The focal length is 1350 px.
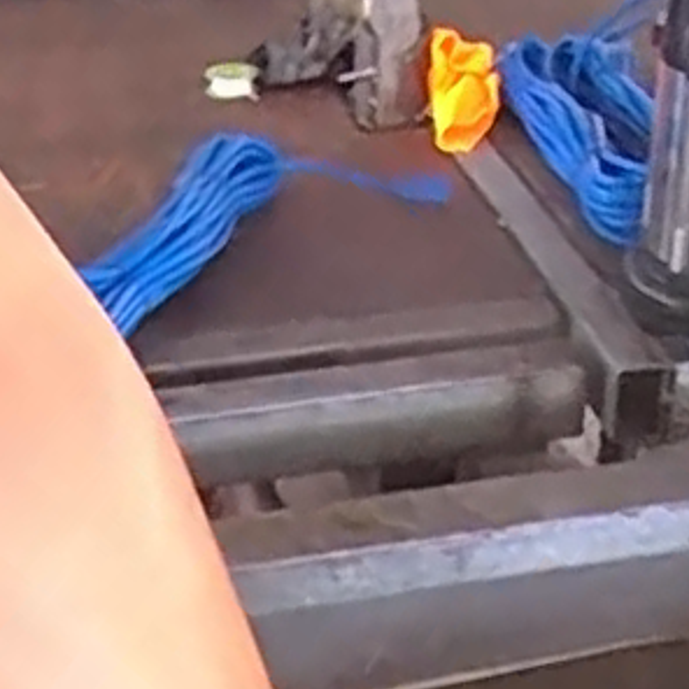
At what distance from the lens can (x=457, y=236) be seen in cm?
104.5

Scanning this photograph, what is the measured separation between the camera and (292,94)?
1.315 meters

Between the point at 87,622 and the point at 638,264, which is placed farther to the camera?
the point at 638,264

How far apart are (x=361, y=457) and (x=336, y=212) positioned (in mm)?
292

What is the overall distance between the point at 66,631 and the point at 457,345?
56.2 cm

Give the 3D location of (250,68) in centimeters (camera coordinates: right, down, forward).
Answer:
(-9.1, -26.8, 130.5)

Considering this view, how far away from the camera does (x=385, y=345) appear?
2.921ft

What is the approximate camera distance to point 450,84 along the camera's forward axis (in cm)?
120.9

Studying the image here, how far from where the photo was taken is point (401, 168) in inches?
44.35

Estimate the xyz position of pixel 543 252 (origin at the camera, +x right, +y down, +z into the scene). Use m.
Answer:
(0.150, -0.069, 1.008)

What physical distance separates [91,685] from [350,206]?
2.541ft

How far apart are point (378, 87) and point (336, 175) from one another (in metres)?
0.137

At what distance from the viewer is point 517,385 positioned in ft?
2.814

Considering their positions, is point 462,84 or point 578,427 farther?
point 462,84

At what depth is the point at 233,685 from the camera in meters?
0.370

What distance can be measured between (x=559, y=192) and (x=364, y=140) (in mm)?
211

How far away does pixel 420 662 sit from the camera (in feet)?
2.471

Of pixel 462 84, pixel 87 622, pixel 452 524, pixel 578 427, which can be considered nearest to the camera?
pixel 87 622

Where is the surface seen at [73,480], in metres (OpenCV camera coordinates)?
(-0.066, 0.033, 0.339)

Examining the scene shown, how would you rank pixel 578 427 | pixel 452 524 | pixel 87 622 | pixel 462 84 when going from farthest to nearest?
pixel 462 84 → pixel 578 427 → pixel 452 524 → pixel 87 622

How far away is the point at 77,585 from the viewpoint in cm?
34.0

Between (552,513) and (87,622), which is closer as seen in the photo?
(87,622)

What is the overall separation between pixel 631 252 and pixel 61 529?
65.8 centimetres
